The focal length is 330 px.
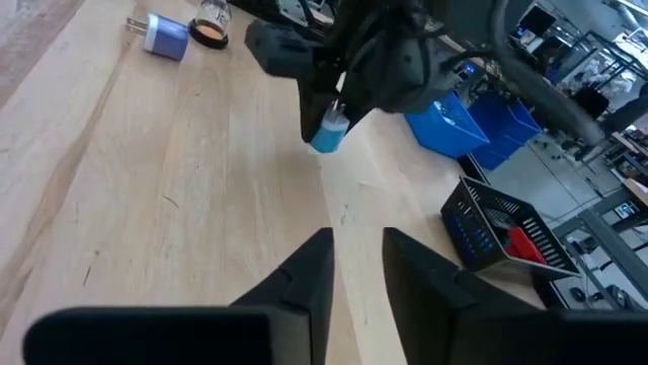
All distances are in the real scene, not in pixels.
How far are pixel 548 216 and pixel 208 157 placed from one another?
144.95 inches

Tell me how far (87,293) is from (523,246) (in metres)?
0.404

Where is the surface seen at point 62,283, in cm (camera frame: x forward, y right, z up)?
(16.0, -13.0, -4.9)

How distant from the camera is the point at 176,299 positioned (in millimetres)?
183

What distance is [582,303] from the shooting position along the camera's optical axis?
2.377 meters

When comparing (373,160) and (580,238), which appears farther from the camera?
(580,238)

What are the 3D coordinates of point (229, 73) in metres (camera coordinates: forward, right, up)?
(0.360, -0.106, 0.121)

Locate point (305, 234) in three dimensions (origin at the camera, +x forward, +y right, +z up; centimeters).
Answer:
(26.7, -1.7, -4.2)

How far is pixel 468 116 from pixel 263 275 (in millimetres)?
478

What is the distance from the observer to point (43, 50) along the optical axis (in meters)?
0.245

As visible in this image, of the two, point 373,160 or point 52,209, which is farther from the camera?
point 373,160

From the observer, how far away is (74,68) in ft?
0.820

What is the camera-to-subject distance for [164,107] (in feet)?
0.900

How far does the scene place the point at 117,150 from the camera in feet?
0.736

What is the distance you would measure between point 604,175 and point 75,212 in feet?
16.099

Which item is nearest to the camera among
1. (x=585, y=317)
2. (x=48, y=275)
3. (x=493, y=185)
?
(x=585, y=317)

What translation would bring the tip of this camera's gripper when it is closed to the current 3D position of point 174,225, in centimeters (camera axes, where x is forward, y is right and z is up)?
(10.2, -10.8, -0.9)

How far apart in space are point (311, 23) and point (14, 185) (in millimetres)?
479

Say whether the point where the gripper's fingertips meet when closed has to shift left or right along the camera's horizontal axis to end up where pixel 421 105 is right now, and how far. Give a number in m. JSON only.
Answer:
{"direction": "right", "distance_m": 0.063}

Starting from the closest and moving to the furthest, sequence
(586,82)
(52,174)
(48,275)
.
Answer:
(48,275) → (52,174) → (586,82)

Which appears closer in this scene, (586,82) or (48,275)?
(48,275)

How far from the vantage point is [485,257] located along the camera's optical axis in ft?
1.096

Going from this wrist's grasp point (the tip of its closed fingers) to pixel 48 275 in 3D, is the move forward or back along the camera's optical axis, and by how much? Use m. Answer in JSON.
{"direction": "forward", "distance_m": 0.050}

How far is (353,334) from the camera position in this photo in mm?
230

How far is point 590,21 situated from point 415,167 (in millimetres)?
4979

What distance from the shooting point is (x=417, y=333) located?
0.075 m

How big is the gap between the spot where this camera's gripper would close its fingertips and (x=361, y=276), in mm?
173
